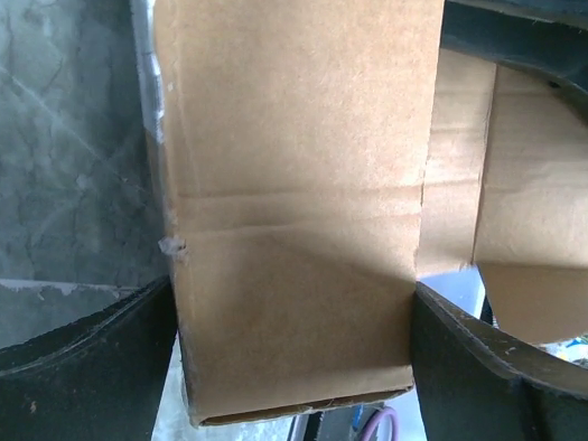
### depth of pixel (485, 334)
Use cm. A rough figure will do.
Around 9 cm.

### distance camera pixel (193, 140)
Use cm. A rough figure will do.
Around 10 cm.

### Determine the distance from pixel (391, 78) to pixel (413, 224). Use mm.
Around 40 mm.

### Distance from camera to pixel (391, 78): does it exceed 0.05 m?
Yes.

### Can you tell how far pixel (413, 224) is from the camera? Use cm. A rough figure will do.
Around 12 cm.

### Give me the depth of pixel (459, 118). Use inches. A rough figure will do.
Around 7 in.

